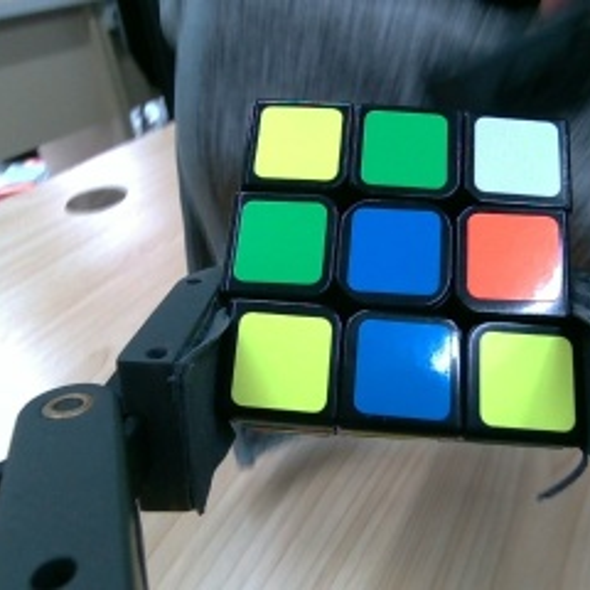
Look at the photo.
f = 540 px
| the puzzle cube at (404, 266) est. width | 57 mm |
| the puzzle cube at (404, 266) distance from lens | 89 mm |
